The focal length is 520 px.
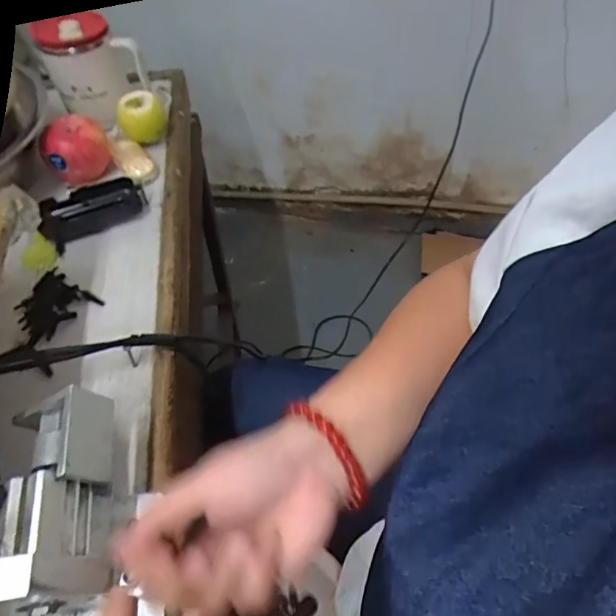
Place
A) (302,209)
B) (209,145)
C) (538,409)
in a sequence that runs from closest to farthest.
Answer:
(538,409) < (209,145) < (302,209)

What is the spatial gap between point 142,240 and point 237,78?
73.4 centimetres

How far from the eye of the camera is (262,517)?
0.287 metres

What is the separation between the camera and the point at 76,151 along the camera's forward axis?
22.18 inches

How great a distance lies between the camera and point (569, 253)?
0.217 m

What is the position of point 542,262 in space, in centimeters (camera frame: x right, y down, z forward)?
(10.2, -2.0, 22.4)

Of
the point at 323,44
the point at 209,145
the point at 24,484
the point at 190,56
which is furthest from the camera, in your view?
the point at 209,145

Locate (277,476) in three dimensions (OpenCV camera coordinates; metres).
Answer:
(-0.017, 0.094, 0.287)

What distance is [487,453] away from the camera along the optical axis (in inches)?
8.95

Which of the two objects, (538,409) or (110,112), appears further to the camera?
(110,112)

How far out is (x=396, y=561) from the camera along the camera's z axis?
24.8cm

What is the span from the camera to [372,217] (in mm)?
1461

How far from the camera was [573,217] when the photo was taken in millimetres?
211

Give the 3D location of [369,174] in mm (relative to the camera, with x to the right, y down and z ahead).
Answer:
(161, -349, 1348)

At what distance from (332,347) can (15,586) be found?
103.9 centimetres

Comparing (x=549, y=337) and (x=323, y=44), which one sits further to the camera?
(x=323, y=44)

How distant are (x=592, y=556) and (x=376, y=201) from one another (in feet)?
4.274

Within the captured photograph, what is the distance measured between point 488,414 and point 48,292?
0.436 meters

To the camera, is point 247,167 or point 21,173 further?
point 247,167

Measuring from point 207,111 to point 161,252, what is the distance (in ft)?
2.785

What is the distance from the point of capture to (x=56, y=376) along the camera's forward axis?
1.491 ft

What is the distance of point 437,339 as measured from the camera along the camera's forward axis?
0.363 m

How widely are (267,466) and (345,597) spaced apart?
10.40 inches
